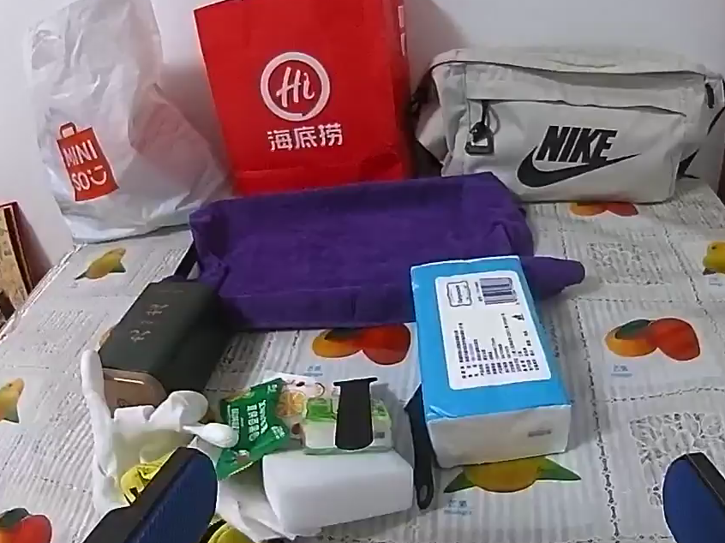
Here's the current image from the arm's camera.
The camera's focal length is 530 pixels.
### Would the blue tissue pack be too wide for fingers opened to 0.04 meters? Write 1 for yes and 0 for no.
1

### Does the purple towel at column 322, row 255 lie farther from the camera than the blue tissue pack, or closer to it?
Farther

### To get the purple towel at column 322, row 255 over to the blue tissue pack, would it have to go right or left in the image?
Right

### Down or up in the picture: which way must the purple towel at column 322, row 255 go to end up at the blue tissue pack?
Down

